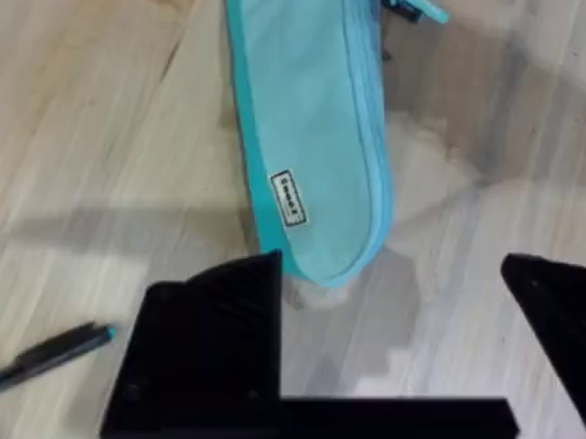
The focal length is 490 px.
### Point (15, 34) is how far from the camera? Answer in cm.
31.0 cm

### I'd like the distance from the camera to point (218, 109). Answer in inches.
13.2 in

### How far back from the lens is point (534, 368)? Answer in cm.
36.6 cm

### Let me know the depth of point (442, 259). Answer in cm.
35.9 cm

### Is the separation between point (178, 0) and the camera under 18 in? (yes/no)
yes

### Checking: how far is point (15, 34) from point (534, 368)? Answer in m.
0.426 m

